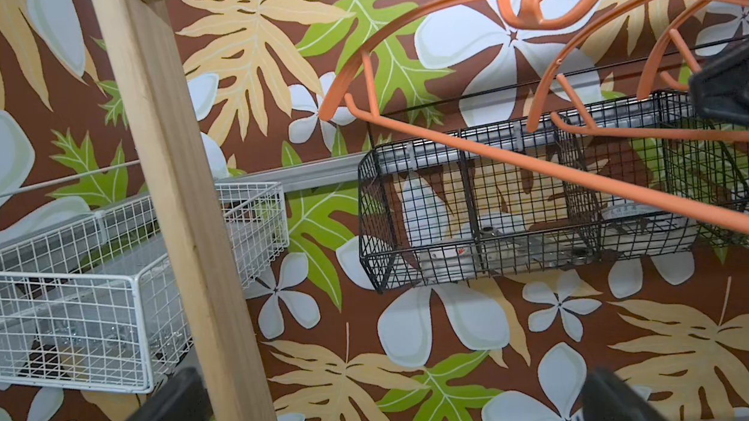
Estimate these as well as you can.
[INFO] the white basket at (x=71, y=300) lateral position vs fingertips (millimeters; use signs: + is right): -242
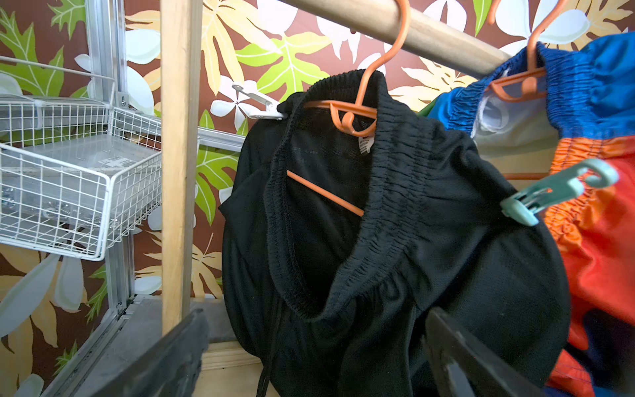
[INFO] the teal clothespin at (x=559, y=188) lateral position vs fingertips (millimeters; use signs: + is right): 130
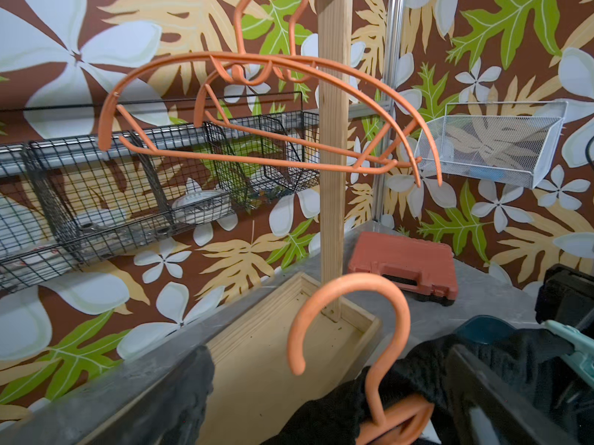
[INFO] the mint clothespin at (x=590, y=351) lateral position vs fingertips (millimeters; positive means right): 166
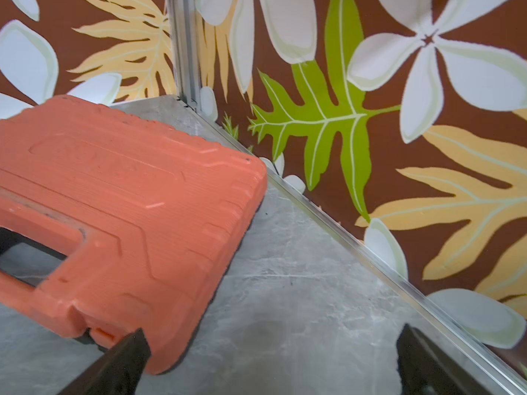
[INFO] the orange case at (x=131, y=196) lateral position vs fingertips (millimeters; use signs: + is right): -112
